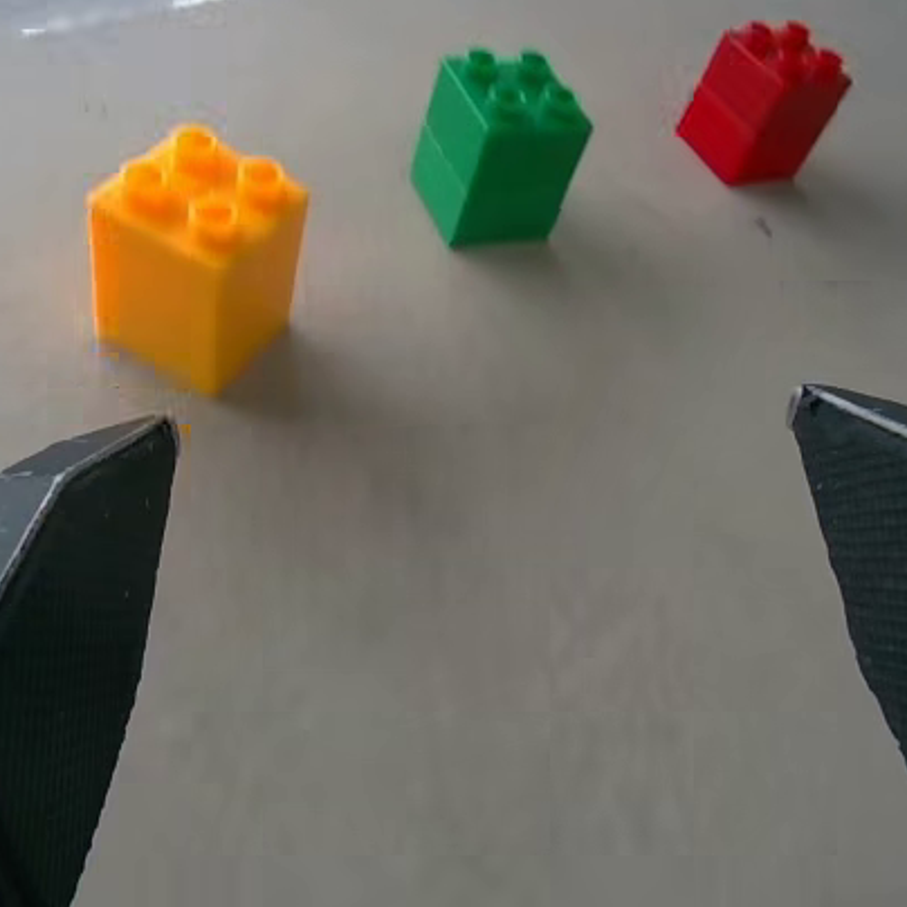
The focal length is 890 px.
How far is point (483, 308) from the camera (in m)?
0.213
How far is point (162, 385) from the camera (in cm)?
17.9
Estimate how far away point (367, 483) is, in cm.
17.2
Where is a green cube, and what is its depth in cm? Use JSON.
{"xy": [504, 131], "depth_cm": 20.5}
